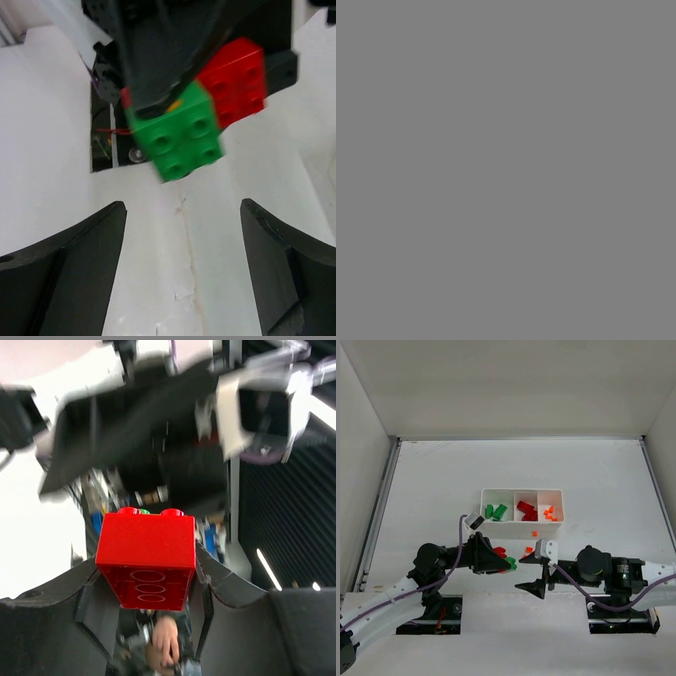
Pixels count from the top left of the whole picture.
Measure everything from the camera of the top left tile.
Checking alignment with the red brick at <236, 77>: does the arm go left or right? right
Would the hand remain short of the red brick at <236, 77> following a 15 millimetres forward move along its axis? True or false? True
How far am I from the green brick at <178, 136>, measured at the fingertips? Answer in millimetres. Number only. 51
